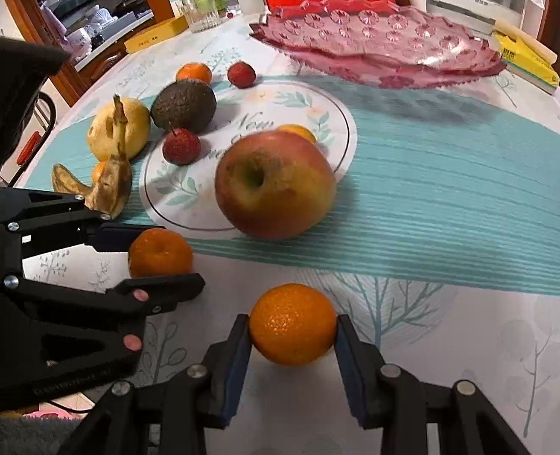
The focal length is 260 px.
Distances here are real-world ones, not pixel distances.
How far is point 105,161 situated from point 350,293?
0.25 meters

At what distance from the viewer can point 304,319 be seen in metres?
0.10

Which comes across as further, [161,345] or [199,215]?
[199,215]

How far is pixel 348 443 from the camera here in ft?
0.32

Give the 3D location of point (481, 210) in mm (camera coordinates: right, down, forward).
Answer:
(147, -17, 150)

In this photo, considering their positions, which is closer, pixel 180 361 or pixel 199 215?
pixel 180 361

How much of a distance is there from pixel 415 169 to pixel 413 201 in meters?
0.03

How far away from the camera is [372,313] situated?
133 millimetres

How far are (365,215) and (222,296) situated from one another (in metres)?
0.10

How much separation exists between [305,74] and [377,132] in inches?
5.09

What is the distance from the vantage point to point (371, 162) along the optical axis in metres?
0.18

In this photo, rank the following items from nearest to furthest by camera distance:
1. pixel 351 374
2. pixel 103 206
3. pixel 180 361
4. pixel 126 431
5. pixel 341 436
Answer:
pixel 126 431, pixel 351 374, pixel 341 436, pixel 180 361, pixel 103 206

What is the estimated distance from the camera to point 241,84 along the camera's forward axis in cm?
26.1

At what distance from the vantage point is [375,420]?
57mm

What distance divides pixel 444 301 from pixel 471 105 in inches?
9.15

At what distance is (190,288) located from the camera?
0.14 meters

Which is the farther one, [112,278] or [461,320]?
[112,278]

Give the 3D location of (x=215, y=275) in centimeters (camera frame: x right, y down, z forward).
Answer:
(-4.1, 3.0, 16.1)

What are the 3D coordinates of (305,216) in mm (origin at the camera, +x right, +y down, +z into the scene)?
(13, -5, 130)

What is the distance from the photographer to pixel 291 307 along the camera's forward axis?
102 millimetres

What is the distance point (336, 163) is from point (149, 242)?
0.459 ft

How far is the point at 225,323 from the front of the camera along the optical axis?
0.474 feet

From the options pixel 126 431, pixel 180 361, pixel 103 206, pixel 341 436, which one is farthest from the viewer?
pixel 103 206
